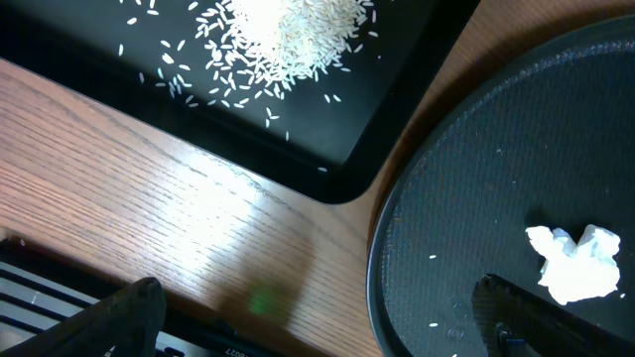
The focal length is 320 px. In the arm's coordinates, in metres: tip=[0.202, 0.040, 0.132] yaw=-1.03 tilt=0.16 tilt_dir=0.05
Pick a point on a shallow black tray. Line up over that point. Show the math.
Shallow black tray: pixel (63, 36)
Where the gripper would land: (303, 168)
Offset right in the picture ≈ -0.146 m
Offset up in the picture ≈ 0.083 m
Picture right, in the arm's axes = (cos(yaw), sin(yaw)) = (cos(-1.03), sin(-1.03)) = (0.515, -0.857)
Picture up, in the arm's axes = (-sin(yaw), cos(yaw)) = (0.857, 0.515)
Move = offset right * picture right + offset up * picture up = -0.146 * (0.515, -0.857) + 0.083 * (0.857, 0.515) = (-0.004, 0.168) m
Target = tip + move = (0.202, 0.040) + (-0.004, 0.168) = (0.198, 0.208) m
Length of the move = sqrt((-0.004)^2 + 0.168^2) = 0.168 m
Already lined up (within 0.02 m)? 0.168 >= 0.02, so no
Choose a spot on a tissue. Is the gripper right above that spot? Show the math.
Tissue: pixel (580, 271)
Where the gripper would land: (303, 168)
Offset right in the picture ≈ 0.215 m
Offset up in the picture ≈ -0.080 m
Picture right, in the arm's axes = (cos(yaw), sin(yaw)) = (cos(-1.03), sin(-1.03)) = (0.515, -0.857)
Picture up, in the arm's axes = (-sin(yaw), cos(yaw)) = (0.857, 0.515)
Move = offset right * picture right + offset up * picture up = 0.215 * (0.515, -0.857) + (-0.080) * (0.857, 0.515) = (0.042, -0.225) m
Target = tip + move = (0.202, 0.040) + (0.042, -0.225) = (0.244, -0.185) m
Length of the move = sqrt(0.042^2 + (-0.225)^2) = 0.229 m
Lined up (within 0.02 m)? 0.229 >= 0.02, so no
